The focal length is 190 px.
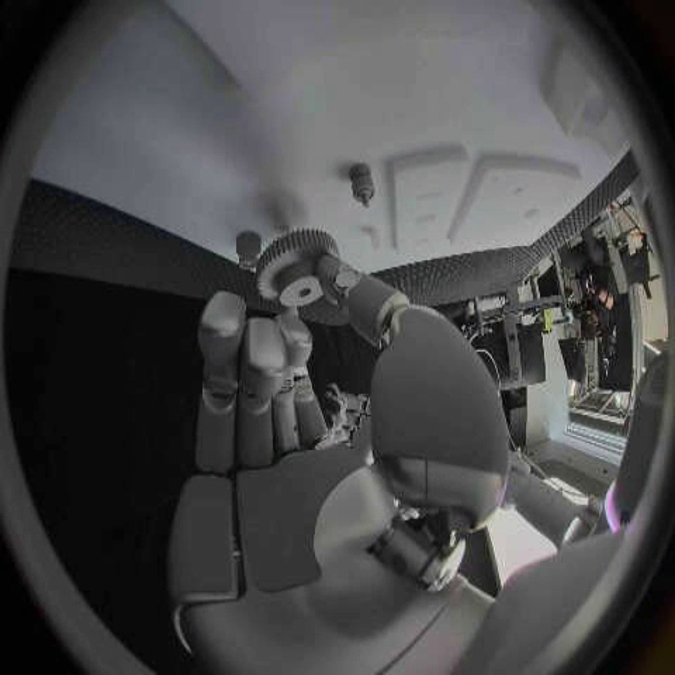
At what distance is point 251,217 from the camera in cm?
12.4

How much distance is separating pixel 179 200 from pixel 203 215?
22 millimetres

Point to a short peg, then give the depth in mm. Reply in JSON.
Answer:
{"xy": [360, 182], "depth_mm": 95}

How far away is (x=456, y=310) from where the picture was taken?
117.1cm

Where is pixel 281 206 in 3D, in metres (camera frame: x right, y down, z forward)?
(-0.036, -0.075, 0.120)

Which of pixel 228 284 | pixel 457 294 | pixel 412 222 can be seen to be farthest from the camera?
pixel 457 294

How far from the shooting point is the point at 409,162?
0.09m

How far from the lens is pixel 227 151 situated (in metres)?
0.07

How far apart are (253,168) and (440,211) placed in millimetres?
142

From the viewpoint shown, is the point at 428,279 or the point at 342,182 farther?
the point at 428,279

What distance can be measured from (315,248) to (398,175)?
6.3cm

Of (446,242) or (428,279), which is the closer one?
(446,242)

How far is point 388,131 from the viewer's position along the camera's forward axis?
0.07m

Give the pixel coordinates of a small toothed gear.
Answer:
[296,269]

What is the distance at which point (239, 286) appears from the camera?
24.6 centimetres

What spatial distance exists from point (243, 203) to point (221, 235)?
41 mm

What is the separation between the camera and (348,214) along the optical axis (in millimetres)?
139

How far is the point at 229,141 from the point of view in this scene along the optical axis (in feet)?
0.22

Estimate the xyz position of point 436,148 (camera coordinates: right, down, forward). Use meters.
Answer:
(0.060, -0.087, 0.079)
